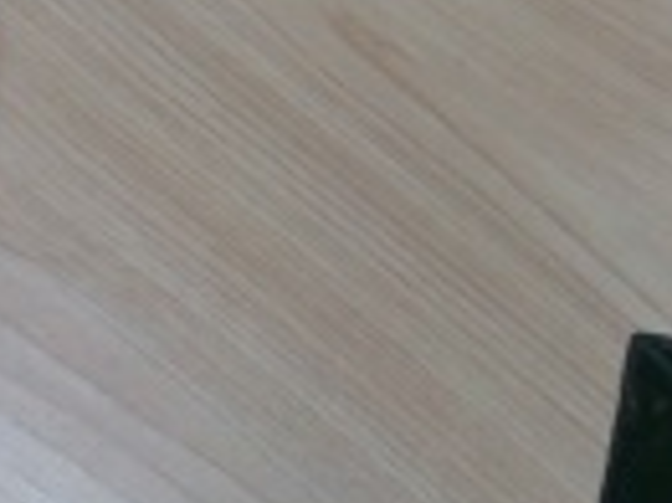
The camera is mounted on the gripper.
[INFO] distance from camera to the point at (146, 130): 23.6 centimetres
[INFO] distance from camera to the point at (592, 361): 24.7 centimetres
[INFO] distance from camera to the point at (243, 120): 24.4 centimetres
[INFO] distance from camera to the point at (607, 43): 28.3 centimetres
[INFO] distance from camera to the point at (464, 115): 26.3 centimetres
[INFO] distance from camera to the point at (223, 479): 21.2 centimetres
